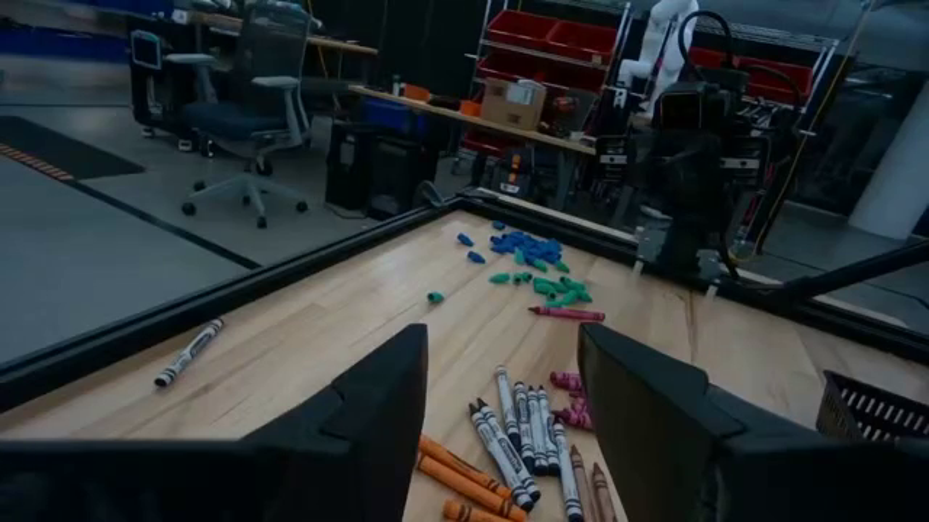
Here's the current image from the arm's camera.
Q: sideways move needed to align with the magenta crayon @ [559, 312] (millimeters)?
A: right 91 millimeters
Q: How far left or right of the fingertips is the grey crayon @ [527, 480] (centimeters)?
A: right 2.7 centimeters
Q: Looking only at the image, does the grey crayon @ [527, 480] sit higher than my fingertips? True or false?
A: false
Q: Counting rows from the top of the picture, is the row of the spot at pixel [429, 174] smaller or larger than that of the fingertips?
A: smaller
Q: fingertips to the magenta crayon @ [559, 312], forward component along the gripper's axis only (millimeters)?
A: 379 millimeters
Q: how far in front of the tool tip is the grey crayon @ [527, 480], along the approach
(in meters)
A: 0.133 meters
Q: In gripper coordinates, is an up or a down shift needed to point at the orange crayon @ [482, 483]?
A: down
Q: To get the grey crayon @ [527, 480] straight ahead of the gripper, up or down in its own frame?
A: down
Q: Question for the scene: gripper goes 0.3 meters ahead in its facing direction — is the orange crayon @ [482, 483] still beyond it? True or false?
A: false
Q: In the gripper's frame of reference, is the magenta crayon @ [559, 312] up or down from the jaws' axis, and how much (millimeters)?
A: down 173 millimeters
